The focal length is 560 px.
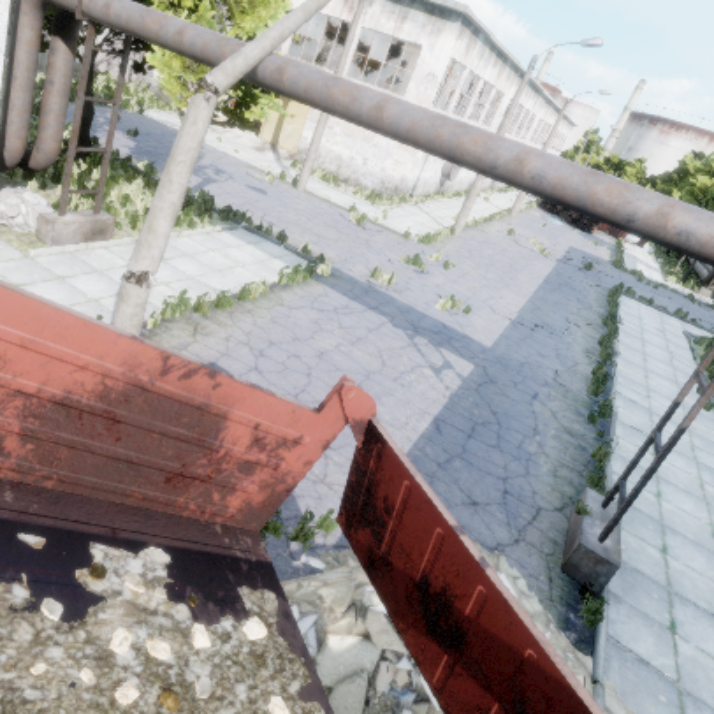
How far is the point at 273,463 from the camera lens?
501 cm

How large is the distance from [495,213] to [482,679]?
1533 inches

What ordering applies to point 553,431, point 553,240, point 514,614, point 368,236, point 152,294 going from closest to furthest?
point 514,614, point 152,294, point 553,431, point 368,236, point 553,240

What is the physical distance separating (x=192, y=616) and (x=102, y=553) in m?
0.78

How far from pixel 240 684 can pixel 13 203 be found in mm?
12501

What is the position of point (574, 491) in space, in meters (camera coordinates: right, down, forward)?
(4.01, 2.45, 11.33)

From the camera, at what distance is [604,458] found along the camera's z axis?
41.5 feet

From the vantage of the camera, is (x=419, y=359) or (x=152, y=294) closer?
(x=152, y=294)

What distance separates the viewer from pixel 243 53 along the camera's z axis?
8.28 m

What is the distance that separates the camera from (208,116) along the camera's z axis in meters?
8.12

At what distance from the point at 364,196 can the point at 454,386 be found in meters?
18.1

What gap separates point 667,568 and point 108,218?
43.8 feet

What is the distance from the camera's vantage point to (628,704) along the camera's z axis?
7.48 meters

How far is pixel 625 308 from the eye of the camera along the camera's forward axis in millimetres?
28005

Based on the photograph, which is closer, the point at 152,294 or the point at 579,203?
the point at 579,203

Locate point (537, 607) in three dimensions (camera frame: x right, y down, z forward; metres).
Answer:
(2.36, 3.30, 8.16)

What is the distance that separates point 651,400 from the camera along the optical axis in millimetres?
17633

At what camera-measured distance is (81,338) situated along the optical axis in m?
3.50

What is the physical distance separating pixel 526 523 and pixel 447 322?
817 centimetres

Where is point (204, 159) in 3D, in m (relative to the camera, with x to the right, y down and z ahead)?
(-7.10, -9.26, 24.86)

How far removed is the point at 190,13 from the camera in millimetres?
14660

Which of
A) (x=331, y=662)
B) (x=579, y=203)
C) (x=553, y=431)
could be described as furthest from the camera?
(x=553, y=431)

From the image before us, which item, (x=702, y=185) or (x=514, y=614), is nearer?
(x=514, y=614)
